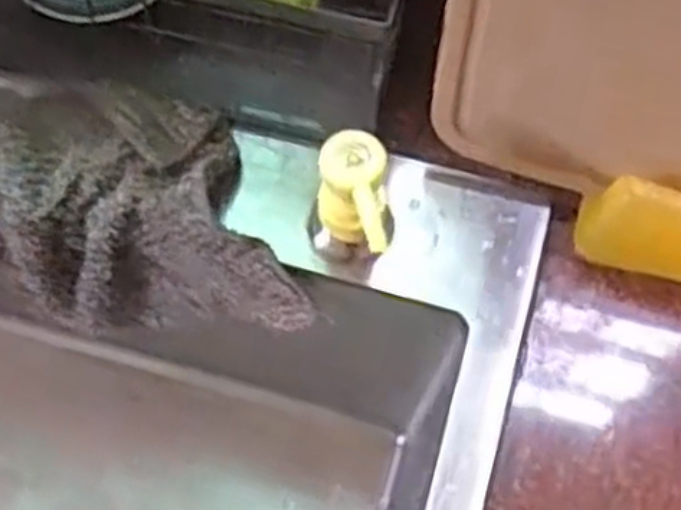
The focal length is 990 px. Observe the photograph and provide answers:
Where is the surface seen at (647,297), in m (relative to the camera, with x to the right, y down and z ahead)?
(0.152, 0.021, 0.496)

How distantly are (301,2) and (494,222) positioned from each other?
0.146 m

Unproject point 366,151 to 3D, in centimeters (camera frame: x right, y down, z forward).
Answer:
(1.1, -4.5, 43.2)

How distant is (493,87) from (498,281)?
0.098 metres

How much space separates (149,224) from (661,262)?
25.0 cm

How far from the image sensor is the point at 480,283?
0.491 m

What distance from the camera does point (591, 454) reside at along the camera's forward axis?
1.526 feet

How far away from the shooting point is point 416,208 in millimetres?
517

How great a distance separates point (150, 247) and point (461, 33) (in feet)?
0.624

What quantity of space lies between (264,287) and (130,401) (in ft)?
0.668

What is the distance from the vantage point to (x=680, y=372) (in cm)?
47.9

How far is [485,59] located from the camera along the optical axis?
443 mm

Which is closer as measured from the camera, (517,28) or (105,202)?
(517,28)

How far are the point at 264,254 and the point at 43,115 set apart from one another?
133mm

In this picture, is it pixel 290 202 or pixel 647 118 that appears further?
pixel 290 202

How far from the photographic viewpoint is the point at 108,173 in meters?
0.494

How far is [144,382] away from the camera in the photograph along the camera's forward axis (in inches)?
26.45

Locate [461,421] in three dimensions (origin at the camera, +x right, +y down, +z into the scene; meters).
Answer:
(0.056, 0.077, 0.469)

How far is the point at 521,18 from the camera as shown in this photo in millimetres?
431

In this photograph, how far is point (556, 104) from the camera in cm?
45.7
